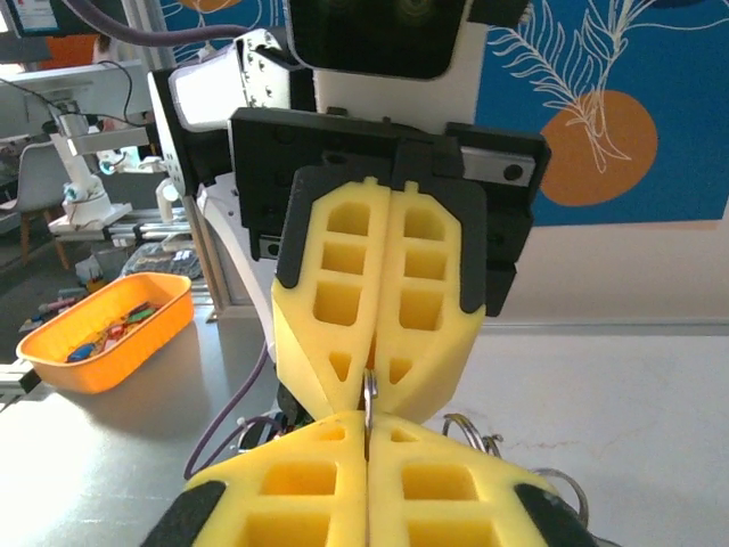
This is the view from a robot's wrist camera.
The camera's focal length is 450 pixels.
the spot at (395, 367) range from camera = 10 cm
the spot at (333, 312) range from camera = 11 cm
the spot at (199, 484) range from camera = 6 cm
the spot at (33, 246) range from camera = 325 cm
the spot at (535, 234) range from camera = 69 cm
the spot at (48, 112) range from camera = 71 cm
